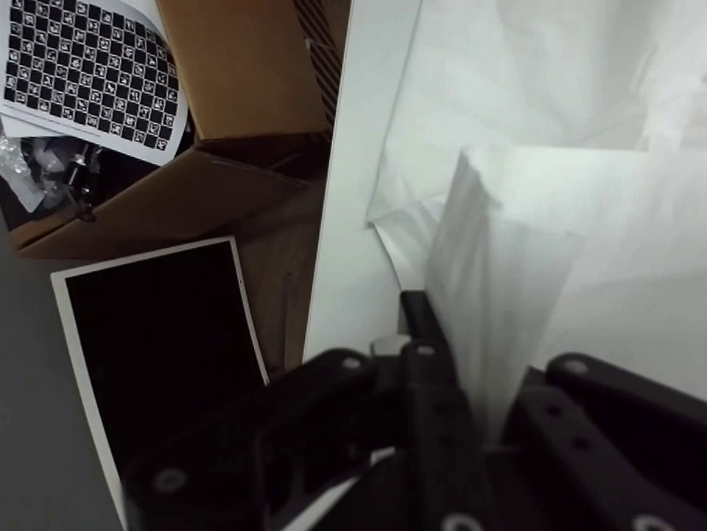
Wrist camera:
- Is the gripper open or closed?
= The gripper looks closed on a fold of thin white material.
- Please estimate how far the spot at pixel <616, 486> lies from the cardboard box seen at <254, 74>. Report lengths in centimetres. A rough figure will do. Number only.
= 81
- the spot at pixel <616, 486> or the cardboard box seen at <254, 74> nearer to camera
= spot at pixel <616, 486>
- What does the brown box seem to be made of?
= Cardboard.
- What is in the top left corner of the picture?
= It is a white sheet printed with a black-and-white checkered pattern.
